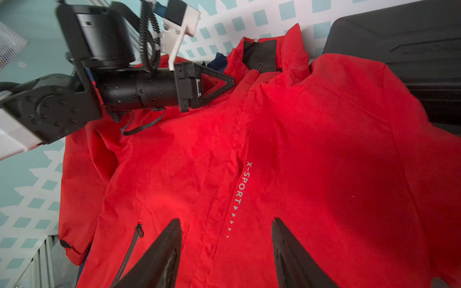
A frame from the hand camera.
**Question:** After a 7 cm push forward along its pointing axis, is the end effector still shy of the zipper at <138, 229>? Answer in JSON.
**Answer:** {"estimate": true}

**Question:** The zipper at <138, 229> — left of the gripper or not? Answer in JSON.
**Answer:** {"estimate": true}

